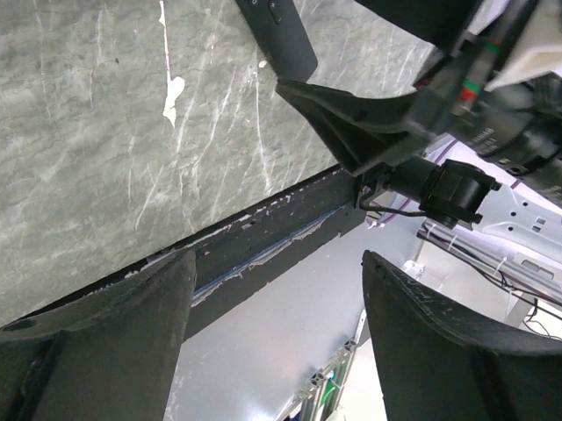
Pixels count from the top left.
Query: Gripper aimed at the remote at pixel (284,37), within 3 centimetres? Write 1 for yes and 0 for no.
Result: 1
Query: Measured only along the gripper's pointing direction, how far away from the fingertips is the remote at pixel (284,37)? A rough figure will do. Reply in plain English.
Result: I'd say 21 centimetres.
